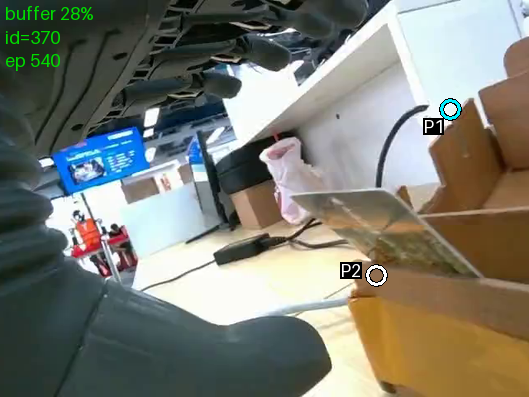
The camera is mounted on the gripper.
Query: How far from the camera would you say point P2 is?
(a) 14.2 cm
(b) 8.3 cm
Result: a
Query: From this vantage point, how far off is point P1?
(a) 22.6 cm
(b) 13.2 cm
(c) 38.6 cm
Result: c
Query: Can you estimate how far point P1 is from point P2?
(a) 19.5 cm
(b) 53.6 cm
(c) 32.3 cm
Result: c
